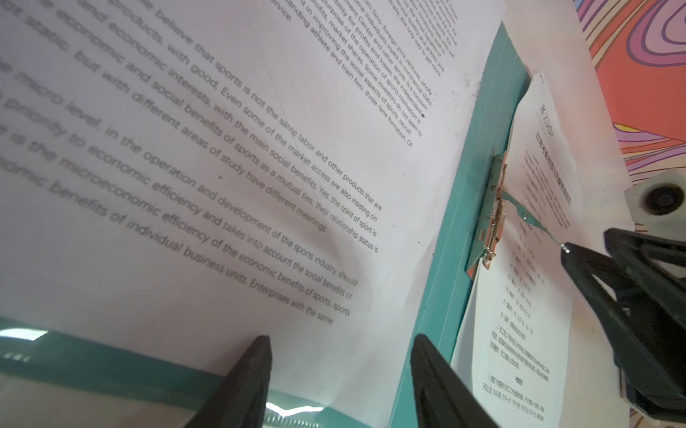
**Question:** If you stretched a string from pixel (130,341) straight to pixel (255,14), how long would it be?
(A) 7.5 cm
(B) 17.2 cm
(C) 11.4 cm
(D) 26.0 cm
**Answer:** C

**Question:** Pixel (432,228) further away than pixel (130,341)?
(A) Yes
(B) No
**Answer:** A

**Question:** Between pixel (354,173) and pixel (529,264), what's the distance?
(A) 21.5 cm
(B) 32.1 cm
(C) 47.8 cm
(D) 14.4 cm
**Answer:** A

